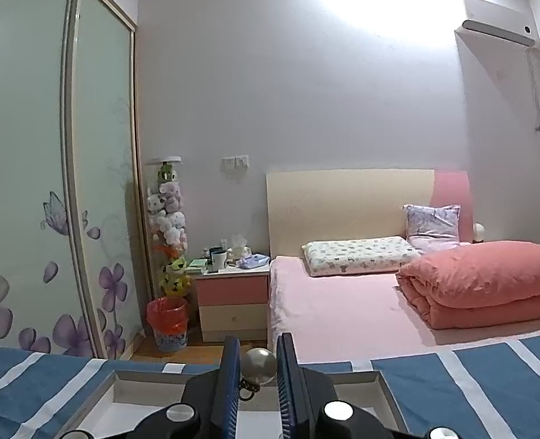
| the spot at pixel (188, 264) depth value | 2.3 m |
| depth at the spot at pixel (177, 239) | 2.1 m |
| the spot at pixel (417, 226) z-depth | 2.1 m |
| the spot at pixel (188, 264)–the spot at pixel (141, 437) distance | 2.3 m |
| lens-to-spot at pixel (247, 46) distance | 2.2 m |
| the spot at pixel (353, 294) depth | 1.6 m |
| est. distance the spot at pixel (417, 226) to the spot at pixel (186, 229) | 1.6 m |
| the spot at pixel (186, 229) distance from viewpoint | 2.3 m |
